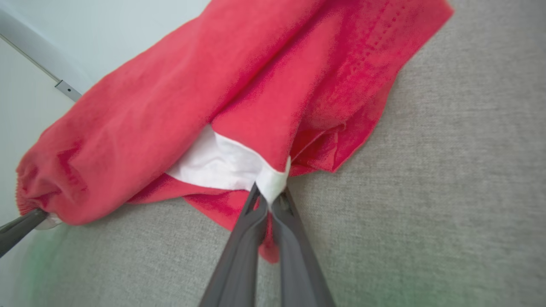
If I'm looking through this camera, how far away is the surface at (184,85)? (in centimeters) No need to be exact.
9
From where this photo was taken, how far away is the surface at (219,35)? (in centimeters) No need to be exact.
8
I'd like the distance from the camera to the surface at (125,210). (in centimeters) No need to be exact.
17
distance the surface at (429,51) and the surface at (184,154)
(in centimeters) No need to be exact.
16
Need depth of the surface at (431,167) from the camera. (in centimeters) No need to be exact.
9
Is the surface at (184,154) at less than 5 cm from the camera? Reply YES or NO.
NO
